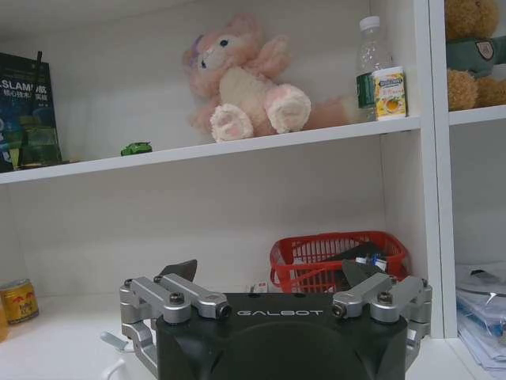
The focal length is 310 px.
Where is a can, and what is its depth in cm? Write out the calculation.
Location: (16, 293)
Edges: (13, 281), (25, 320)
Apparent span = √((25 - 13)² + (320 - 281)²) = 41 px
Actual span ≈ 9.6 cm
Distance = focal length × actual span / apparent span = 310 × 9.6 / 41 = 72.6 cm
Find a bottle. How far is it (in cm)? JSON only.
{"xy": [375, 57], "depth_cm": 52.5}
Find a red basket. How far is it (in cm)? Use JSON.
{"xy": [313, 276], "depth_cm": 55.7}
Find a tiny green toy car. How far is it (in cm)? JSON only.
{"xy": [137, 146], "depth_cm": 56.9}
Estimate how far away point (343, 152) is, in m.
0.690
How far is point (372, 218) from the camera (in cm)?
70.3
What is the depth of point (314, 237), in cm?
71.6
